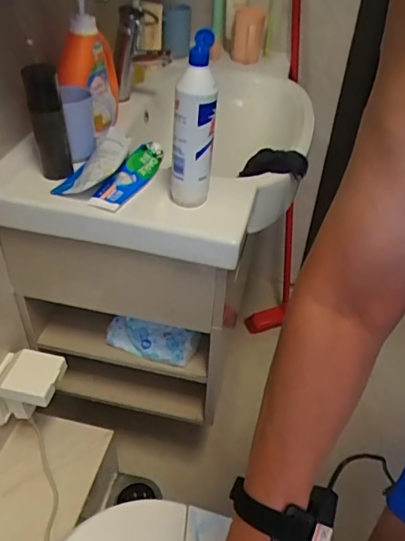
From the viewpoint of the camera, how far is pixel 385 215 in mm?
332

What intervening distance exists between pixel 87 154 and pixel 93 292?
0.254m

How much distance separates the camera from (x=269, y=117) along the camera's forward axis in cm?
126.4

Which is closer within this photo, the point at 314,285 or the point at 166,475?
the point at 314,285

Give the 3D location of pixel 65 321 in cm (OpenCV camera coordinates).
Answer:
(-28.3, 10.5, 101.0)

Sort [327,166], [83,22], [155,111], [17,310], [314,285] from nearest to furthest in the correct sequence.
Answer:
1. [314,285]
2. [83,22]
3. [17,310]
4. [155,111]
5. [327,166]

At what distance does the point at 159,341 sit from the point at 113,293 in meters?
0.150

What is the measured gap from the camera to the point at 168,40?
117.0cm

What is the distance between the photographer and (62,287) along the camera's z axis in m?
0.908

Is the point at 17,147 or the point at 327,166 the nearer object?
the point at 17,147

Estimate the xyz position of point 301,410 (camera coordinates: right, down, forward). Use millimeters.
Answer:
(81, 115, 397)

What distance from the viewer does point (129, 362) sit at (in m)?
1.011

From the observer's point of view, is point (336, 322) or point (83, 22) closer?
point (336, 322)

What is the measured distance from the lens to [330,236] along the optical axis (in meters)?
0.369

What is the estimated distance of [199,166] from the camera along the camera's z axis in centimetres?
74.3

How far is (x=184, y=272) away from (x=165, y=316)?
0.136 meters

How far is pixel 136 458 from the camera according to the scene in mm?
1271

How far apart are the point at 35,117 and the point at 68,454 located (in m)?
0.650

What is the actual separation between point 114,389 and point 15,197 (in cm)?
50.3

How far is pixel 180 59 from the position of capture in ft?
3.964

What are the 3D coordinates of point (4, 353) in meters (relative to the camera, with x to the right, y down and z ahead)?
(-0.383, 0.161, 0.941)

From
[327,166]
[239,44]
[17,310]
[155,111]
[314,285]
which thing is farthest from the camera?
[327,166]

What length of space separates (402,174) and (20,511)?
2.921ft
